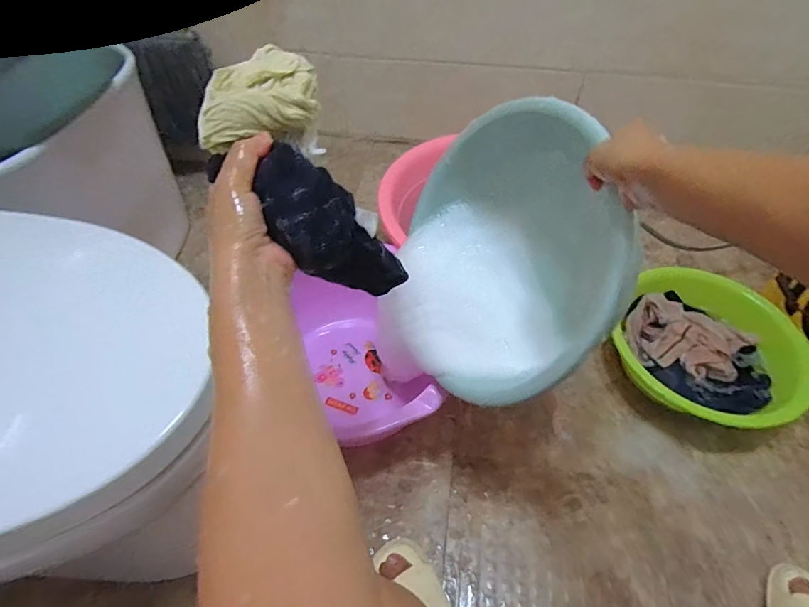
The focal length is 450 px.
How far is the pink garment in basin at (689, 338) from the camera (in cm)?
87.8
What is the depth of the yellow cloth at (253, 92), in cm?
34.8
